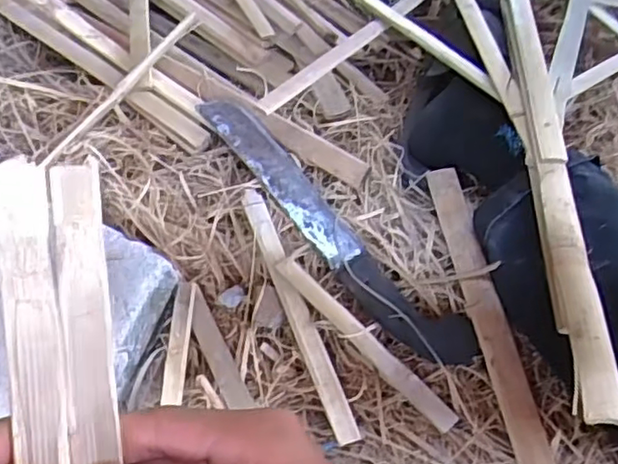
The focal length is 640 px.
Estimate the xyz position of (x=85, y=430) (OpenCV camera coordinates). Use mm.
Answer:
(-84, 74, 239)

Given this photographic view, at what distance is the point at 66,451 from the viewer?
0.776 feet

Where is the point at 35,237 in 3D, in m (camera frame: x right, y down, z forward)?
(-0.102, 0.002, 0.237)

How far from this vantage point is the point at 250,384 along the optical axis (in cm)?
59.7

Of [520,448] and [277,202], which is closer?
[520,448]

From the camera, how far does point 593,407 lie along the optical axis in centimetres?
38.0

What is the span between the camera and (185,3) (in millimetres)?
842

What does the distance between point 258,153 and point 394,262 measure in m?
0.193

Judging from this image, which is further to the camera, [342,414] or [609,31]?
[609,31]

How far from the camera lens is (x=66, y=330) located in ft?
0.782

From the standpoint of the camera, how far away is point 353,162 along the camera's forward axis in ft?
2.160

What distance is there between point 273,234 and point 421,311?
167mm

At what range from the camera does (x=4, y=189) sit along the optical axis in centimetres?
23.8

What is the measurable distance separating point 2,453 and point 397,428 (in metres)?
0.413

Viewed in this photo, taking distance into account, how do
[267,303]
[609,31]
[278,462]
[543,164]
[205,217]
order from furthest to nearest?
[609,31] > [205,217] > [267,303] > [543,164] > [278,462]

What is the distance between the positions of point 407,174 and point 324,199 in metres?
0.091

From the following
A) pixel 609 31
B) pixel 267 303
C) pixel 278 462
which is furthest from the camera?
pixel 609 31

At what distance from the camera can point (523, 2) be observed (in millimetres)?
727

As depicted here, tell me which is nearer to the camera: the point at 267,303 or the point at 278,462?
the point at 278,462

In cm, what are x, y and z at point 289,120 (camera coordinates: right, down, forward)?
(-2.2, -12.6, 71.9)

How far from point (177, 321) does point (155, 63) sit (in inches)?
12.98

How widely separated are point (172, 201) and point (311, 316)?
7.99 inches

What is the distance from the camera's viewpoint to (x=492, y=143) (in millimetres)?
650
